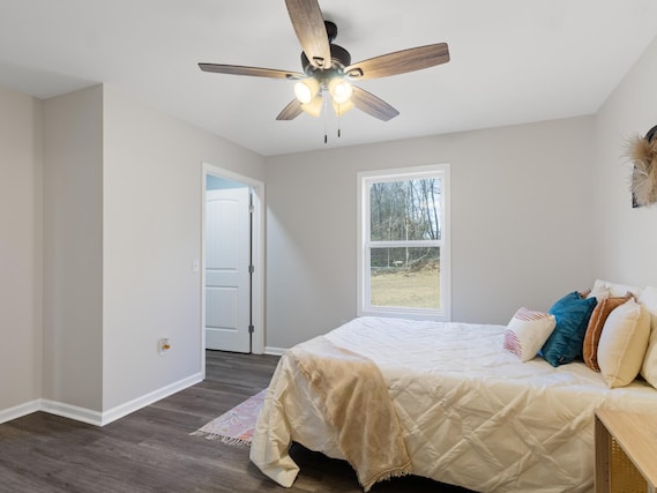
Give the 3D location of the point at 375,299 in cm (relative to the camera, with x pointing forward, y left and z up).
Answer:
(397, -55, -60)

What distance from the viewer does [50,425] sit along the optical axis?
2.63m

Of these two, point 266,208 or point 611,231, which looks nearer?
point 611,231

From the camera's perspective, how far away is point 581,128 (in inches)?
121

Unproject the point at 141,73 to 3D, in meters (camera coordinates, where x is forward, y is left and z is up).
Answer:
(2.50, 1.30, 1.21)

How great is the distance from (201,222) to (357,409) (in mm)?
2456

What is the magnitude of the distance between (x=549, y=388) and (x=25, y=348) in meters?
3.59

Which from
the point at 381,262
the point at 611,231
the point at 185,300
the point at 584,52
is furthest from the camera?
the point at 381,262

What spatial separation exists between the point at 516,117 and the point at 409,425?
2809 millimetres

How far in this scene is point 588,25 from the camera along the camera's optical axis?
1872 millimetres

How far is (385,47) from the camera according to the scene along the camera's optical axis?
2.10 m

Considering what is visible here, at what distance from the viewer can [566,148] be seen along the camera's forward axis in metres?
3.13

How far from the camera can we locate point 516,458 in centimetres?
160

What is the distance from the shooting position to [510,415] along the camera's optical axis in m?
1.62

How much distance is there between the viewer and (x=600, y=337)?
1.74 metres

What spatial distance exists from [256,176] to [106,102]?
1.84 m

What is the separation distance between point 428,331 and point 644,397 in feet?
4.66

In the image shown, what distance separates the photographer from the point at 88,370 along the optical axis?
8.80ft

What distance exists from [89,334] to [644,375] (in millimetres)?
3425

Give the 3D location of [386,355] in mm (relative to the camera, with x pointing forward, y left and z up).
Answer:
(2127, -356, -663)

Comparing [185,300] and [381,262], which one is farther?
[381,262]

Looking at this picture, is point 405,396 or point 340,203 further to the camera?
point 340,203

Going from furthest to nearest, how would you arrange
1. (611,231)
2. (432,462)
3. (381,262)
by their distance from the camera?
(381,262) → (611,231) → (432,462)
